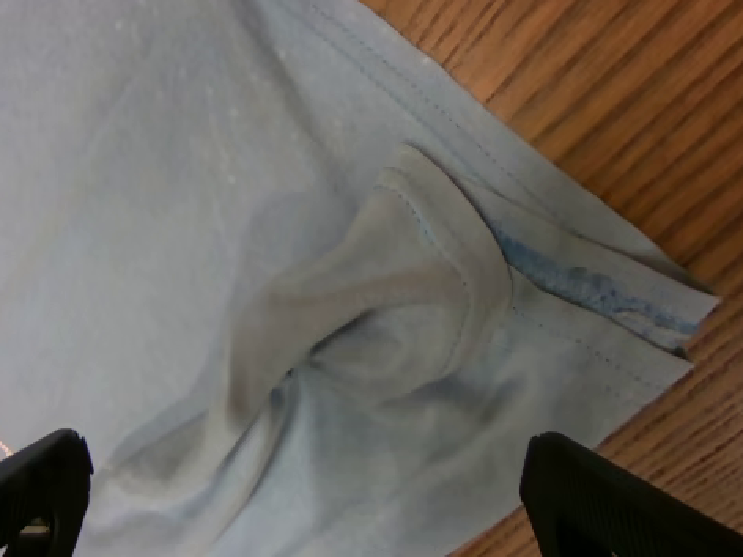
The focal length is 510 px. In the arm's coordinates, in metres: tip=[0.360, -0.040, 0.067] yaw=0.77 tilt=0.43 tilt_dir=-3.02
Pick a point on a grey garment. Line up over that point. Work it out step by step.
Grey garment: at (95, 153)
Going straight down, the gripper lands at: (386, 343)
Error right in the image ~ -0.115 m
Error up in the image ~ 0.060 m
Image right, in the arm's axes = (cos(yaw), sin(yaw)) = (cos(0.77), sin(0.77)) = (0.718, 0.696)
Image up, in the arm's axes = (-sin(yaw), cos(yaw)) = (-0.696, 0.718)
Move = error right * image right + error up * image up = -0.115 * (0.718, 0.696) + 0.060 * (-0.696, 0.718) = (-0.124, -0.037) m
Goal = tip + move = (0.360, -0.040) + (-0.124, -0.037) = (0.236, -0.077) m
Length of the move = sqrt((-0.124)**2 + (-0.037)**2) = 0.129 m
Lined up before the move (within 0.02 m)? 0.129 >= 0.02, so no
